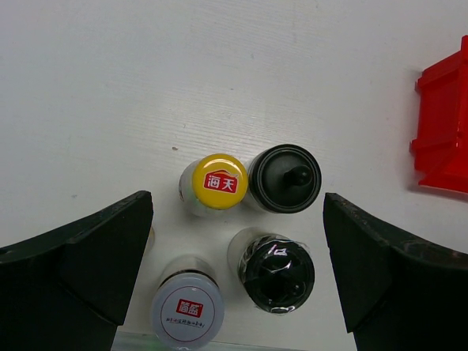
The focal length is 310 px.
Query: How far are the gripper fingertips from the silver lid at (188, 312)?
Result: Around 6.1 in, I'd say.
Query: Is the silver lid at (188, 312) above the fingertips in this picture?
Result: No.
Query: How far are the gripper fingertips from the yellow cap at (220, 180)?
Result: Around 1.2 in, I'd say.
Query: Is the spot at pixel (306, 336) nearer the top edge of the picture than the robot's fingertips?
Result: No.
